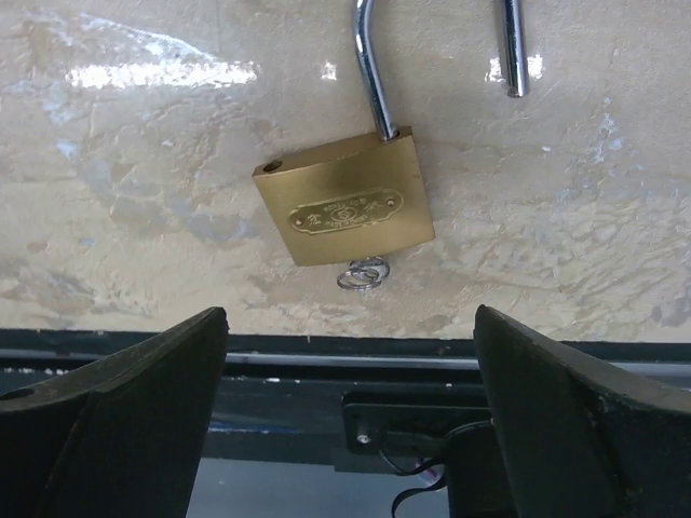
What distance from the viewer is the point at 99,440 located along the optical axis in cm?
7.5

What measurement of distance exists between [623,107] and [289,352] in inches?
8.41

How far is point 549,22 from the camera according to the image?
14.0 centimetres

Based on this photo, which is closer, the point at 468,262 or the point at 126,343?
the point at 468,262

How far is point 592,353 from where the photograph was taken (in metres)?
0.249

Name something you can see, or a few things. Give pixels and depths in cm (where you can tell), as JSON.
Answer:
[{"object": "key ring", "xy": [362, 273]}, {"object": "brass padlock", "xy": [343, 210], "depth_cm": 17.6}]

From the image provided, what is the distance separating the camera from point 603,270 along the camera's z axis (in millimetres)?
207

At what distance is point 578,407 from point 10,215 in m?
0.259

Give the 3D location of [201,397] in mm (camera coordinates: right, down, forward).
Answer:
(-45, 39, 124)

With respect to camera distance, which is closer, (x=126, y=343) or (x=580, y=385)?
(x=580, y=385)

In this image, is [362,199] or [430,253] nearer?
[362,199]

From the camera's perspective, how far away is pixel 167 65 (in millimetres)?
158

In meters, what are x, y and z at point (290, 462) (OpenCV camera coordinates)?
(-0.052, 0.163, 0.349)

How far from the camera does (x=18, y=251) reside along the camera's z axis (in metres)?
0.228

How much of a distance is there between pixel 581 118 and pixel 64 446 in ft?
0.600

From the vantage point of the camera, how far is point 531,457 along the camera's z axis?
0.102 m

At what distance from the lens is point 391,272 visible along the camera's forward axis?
0.218 metres

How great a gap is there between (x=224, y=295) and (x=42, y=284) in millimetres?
108
